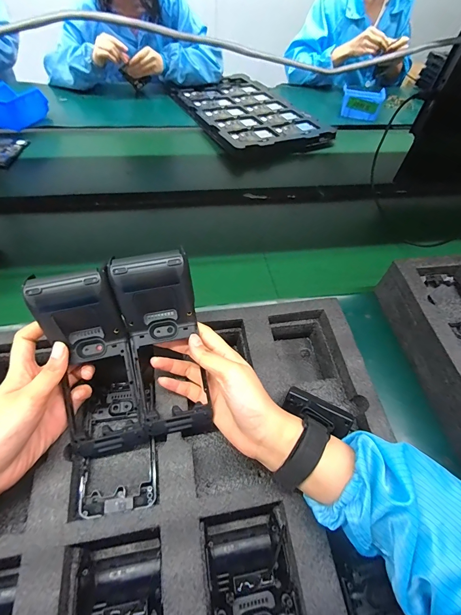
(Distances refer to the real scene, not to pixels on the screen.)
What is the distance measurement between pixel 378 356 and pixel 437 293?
5.44 inches

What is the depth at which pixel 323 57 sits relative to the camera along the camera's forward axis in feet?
3.59

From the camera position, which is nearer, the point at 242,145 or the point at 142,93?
the point at 242,145

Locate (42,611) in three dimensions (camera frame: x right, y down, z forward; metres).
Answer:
(-0.149, 0.240, 0.249)

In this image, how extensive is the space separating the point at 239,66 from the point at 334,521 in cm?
138.4

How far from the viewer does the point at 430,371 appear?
0.45 meters

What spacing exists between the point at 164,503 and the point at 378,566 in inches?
8.31

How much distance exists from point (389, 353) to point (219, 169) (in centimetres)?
63.8

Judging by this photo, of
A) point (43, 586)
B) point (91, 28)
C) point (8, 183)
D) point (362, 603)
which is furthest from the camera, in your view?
point (91, 28)

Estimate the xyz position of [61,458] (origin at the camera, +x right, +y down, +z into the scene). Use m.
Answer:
(-0.166, 0.147, 0.308)

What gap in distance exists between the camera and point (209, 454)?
34.4cm

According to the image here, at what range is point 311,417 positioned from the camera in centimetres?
30.6

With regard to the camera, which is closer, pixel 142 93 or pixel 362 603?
pixel 362 603

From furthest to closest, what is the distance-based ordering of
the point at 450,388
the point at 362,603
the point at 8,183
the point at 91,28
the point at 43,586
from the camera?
the point at 91,28
the point at 8,183
the point at 450,388
the point at 362,603
the point at 43,586

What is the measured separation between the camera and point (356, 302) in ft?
1.78

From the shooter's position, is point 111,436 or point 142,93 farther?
point 142,93

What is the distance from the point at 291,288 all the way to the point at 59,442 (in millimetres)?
426

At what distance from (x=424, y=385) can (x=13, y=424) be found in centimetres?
50.2

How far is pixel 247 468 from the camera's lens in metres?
0.34

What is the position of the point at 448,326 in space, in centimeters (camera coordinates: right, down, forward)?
(30.7, 2.6, 44.3)

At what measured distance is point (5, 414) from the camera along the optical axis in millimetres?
270

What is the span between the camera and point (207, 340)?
338 millimetres

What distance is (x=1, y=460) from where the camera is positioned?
0.855ft
